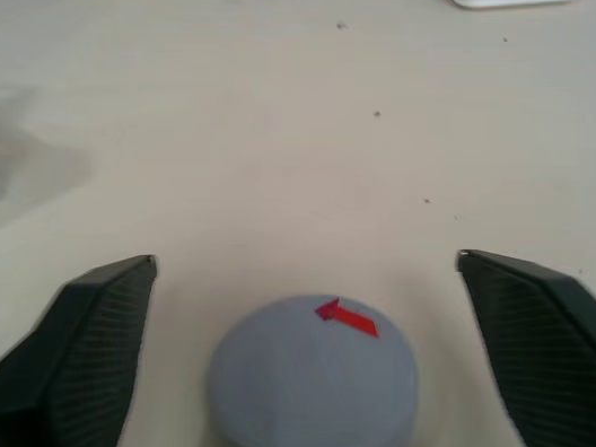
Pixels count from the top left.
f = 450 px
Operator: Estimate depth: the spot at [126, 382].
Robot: 77 mm
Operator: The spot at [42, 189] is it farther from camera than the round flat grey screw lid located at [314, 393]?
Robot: yep
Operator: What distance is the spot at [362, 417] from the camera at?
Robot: 86 mm
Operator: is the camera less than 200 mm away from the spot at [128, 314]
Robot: yep
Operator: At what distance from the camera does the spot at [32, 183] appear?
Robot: 190 mm
